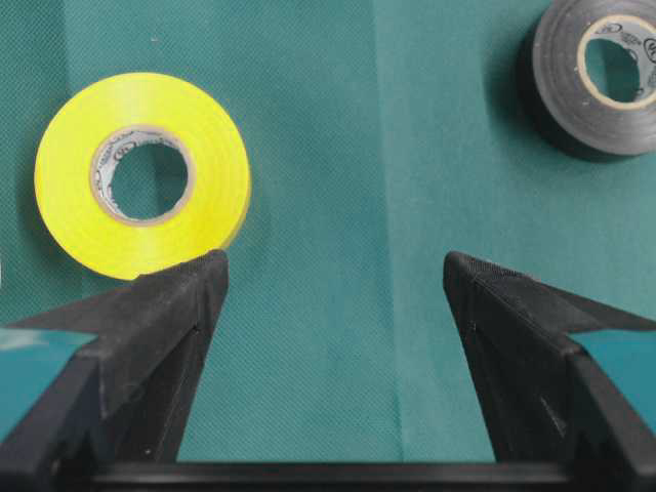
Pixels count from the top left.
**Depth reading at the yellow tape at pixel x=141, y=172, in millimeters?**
245 millimeters.

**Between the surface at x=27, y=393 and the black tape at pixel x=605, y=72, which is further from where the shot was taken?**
The black tape at pixel x=605, y=72.

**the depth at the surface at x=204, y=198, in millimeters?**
228 millimeters.

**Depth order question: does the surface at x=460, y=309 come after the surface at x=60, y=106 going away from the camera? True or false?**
False.

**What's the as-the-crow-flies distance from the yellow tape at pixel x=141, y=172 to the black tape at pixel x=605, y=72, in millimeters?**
187 millimeters.

